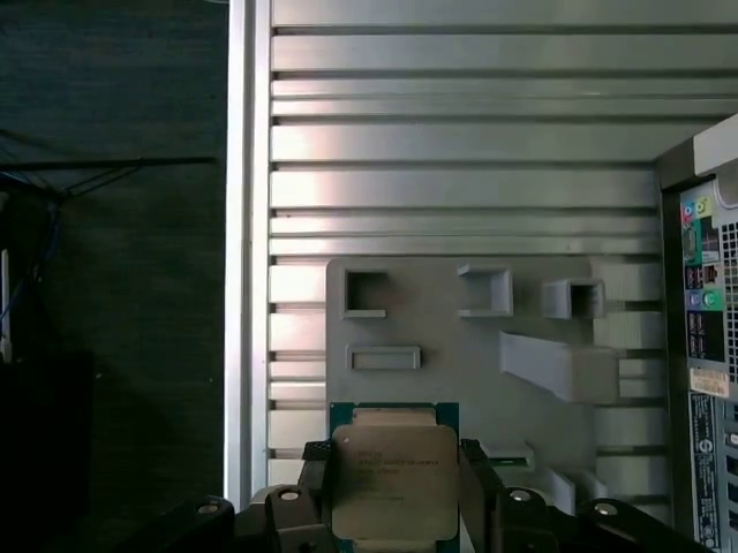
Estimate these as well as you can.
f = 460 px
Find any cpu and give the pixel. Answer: (392, 479)
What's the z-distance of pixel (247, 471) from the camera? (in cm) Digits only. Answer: 37.4
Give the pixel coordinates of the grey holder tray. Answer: (461, 345)
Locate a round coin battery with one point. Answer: no round coin battery visible
